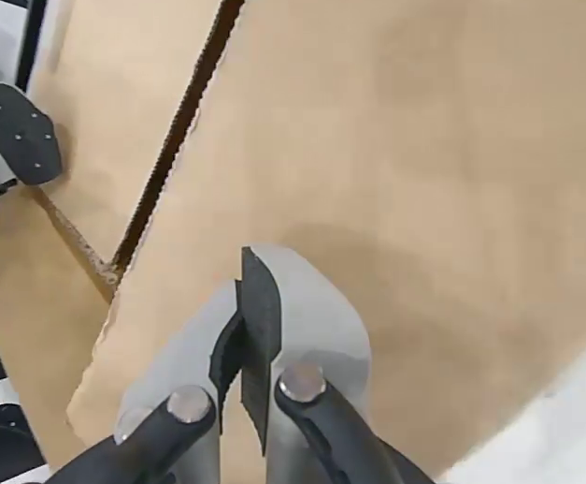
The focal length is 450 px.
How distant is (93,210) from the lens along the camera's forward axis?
0.840ft

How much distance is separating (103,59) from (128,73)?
24 mm

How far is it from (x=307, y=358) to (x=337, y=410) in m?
0.013

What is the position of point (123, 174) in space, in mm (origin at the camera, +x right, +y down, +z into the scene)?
(-93, -35, 239)

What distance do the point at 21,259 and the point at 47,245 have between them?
0.029 metres

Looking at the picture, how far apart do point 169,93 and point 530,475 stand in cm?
29.6

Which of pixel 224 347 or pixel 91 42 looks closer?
pixel 224 347

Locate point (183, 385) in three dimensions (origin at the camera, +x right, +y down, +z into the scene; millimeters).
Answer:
(-21, 27, 83)

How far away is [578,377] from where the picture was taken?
255 mm

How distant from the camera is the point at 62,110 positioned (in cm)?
26.4

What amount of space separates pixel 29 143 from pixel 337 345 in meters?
0.249

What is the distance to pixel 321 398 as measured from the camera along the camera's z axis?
76 mm

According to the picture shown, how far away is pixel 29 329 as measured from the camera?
0.905 feet

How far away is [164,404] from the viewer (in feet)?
0.255

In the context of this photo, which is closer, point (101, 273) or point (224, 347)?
point (224, 347)

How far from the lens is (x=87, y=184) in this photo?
257 mm

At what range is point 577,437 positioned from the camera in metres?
0.257

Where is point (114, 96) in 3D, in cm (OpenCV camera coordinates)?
(-9.7, -7.6, 23.6)

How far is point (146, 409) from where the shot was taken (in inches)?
3.10

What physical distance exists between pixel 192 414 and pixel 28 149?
246 millimetres
